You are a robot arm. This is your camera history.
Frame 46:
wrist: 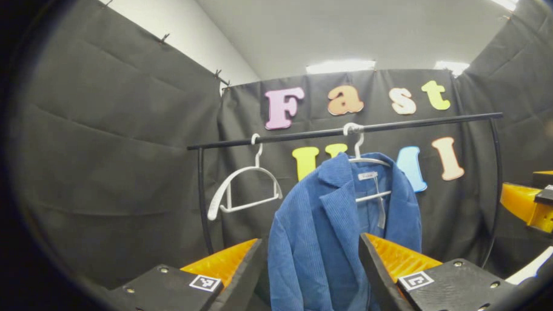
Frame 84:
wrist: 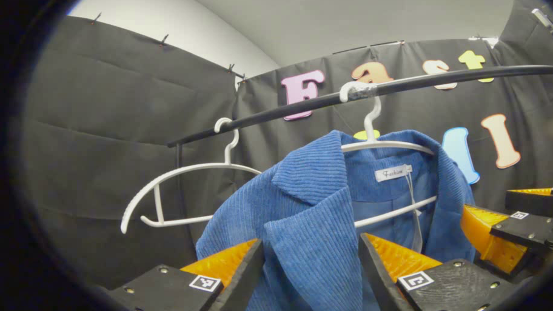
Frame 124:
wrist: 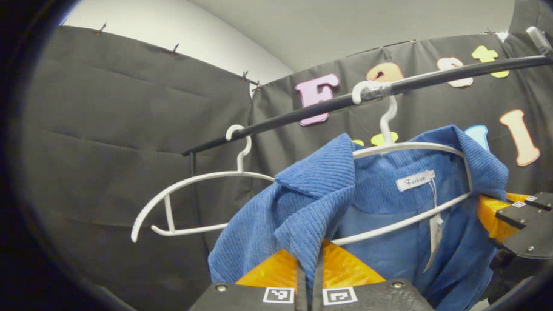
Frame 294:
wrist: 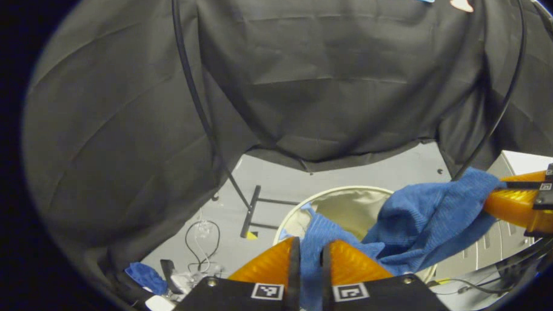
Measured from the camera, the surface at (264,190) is 109.7 centimeters away.
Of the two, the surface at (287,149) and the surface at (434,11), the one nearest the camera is the surface at (434,11).
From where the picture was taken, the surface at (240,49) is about 80.4 centimeters away.
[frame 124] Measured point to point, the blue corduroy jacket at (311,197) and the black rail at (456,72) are 23.8 centimeters apart.
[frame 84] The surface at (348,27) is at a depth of 182.0 centimeters.
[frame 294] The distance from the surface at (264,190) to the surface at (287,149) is 31.6 centimeters.
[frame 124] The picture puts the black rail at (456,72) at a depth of 13.7 centimeters.
